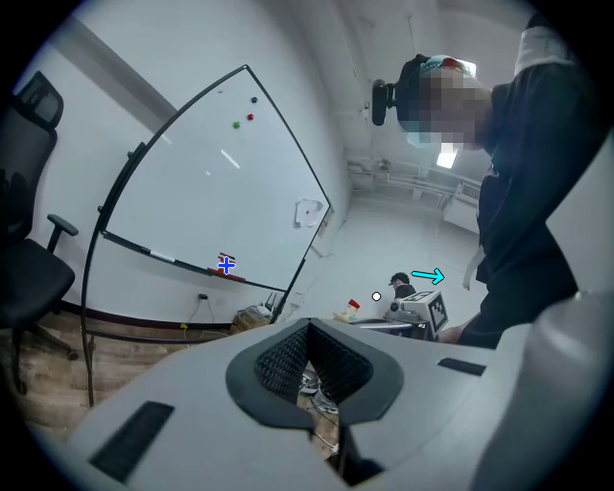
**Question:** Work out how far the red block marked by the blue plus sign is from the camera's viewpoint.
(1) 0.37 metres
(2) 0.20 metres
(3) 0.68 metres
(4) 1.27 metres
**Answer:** 3

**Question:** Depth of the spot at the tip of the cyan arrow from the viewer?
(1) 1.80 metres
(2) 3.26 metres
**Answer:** 1

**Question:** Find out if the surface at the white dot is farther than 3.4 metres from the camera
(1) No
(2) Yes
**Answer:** 1

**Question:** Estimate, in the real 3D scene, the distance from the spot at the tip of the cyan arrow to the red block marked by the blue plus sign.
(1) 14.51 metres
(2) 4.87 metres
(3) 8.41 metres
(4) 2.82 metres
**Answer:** 4

